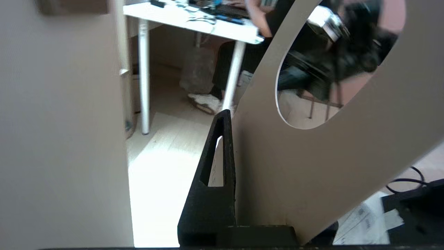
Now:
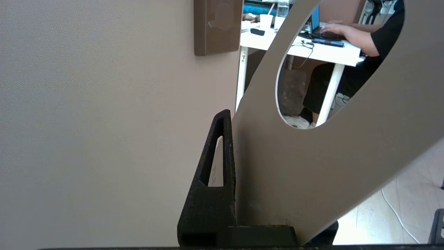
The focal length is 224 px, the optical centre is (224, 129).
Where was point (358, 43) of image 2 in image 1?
[257, 24]
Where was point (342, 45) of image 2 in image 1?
[242, 23]
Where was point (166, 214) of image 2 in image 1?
[39, 226]
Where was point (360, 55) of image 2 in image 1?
[258, 34]
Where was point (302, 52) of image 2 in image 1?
[204, 27]
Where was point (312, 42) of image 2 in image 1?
[214, 18]
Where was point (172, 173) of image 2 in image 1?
[36, 174]
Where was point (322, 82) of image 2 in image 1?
[227, 59]
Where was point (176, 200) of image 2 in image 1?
[52, 206]
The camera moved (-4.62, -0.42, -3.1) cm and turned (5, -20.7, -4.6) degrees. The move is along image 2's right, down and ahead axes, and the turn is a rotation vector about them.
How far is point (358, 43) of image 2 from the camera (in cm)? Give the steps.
Match in image 1: (257, 24)
Lens distortion: small
Corrected for the turn = (257, 24) rotated by (-5, 20.7, 4.6) degrees = (354, 41)
Parallax in x = 354 - 358 = -4 px, too small to triangulate
Depth ≈ 106.5 cm
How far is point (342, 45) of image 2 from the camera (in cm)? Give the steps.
Match in image 1: (242, 23)
Lens distortion: small
Corrected for the turn = (242, 23) rotated by (-5, 20.7, 4.6) degrees = (336, 42)
Parallax in x = 336 - 342 = -6 px, too small to triangulate
Depth ≈ 105.4 cm
